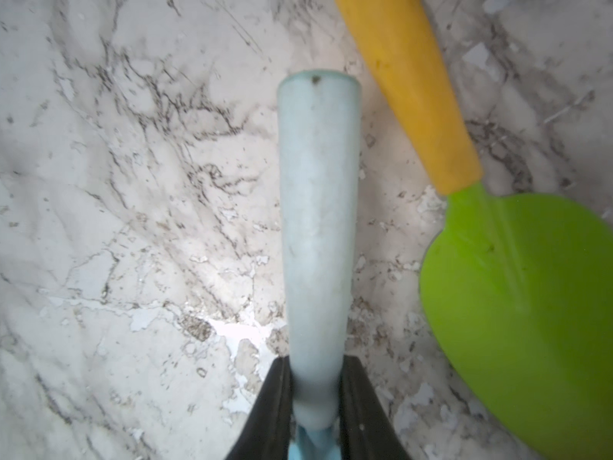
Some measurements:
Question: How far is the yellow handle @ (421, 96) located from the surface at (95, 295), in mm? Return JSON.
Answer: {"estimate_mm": 171}

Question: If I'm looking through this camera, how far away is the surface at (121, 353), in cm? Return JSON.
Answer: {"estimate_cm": 12.9}

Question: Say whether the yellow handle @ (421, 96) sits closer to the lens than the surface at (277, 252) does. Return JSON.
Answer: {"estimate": true}

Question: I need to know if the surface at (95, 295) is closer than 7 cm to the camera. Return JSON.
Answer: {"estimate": false}

